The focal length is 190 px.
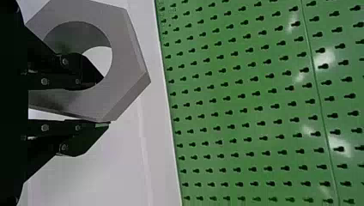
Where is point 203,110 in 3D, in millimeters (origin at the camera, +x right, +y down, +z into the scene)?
(80, 21, 706)

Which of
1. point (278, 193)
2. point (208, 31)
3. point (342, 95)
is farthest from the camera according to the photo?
point (208, 31)

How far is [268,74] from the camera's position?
0.627 metres

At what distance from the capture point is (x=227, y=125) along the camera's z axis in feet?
2.211

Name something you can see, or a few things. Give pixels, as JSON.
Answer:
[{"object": "nut", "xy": [124, 73]}]

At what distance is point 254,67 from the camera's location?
0.643m

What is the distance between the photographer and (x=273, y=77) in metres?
0.636

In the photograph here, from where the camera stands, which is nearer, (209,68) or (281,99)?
(281,99)

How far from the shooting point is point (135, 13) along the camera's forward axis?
62.7 centimetres

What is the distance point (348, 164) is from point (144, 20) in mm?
813

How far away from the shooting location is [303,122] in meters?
0.589

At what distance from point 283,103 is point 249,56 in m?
0.198

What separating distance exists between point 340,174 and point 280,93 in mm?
295

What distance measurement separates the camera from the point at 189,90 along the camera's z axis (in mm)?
727

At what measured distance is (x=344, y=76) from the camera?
552mm

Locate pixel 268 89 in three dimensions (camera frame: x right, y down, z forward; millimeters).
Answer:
(289, -51, 626)

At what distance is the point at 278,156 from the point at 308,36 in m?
0.402

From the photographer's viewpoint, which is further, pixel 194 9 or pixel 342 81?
pixel 194 9
